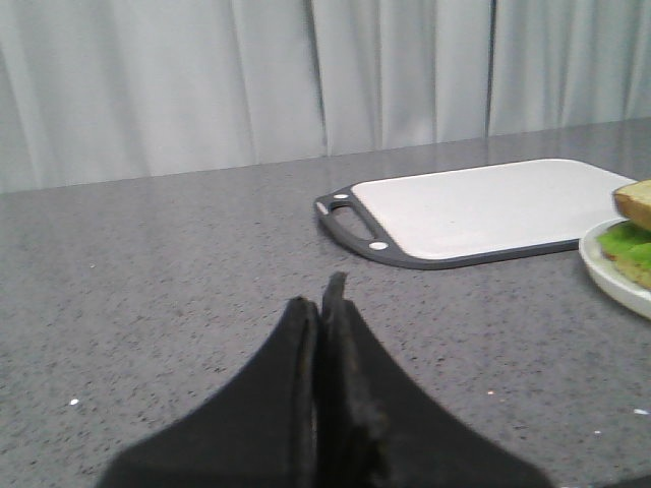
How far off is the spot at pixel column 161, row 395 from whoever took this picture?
Close to 289 mm.

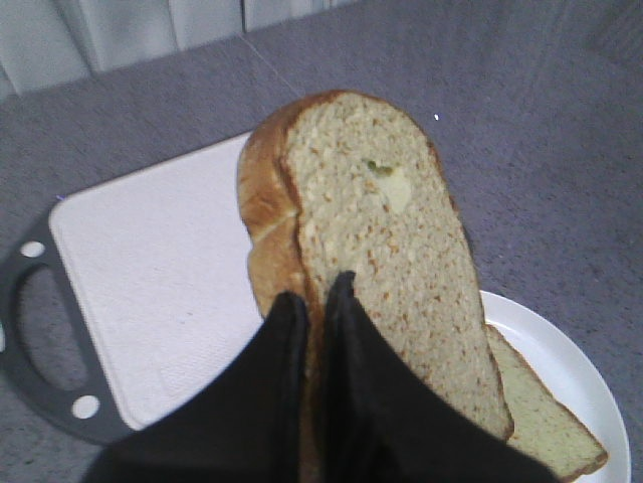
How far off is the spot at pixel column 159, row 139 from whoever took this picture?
Close to 510 mm.

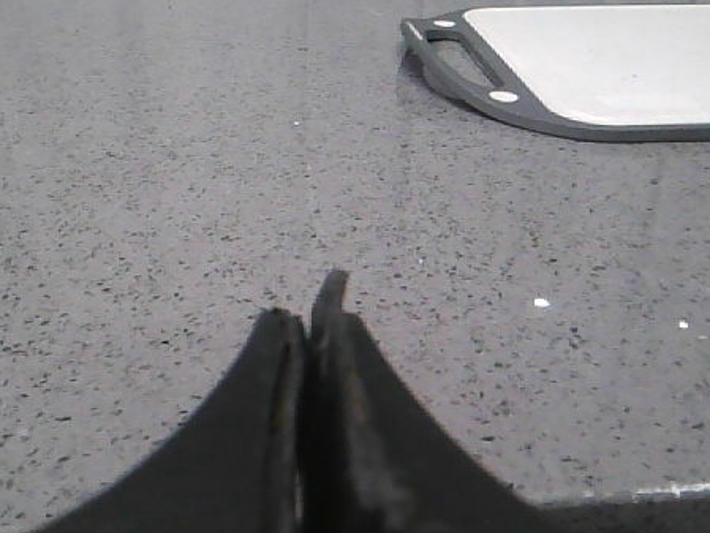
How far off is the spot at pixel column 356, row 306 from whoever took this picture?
Close to 257 mm.

